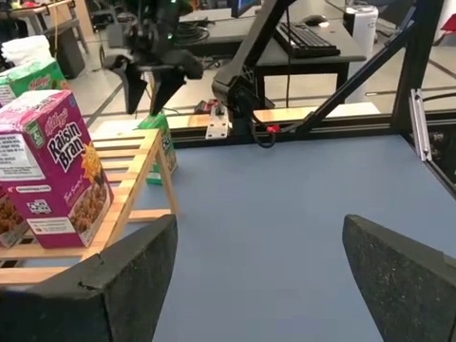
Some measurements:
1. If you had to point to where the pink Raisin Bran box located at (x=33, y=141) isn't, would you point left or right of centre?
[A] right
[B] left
[A]
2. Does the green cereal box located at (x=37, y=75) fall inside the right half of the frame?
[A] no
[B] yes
[A]
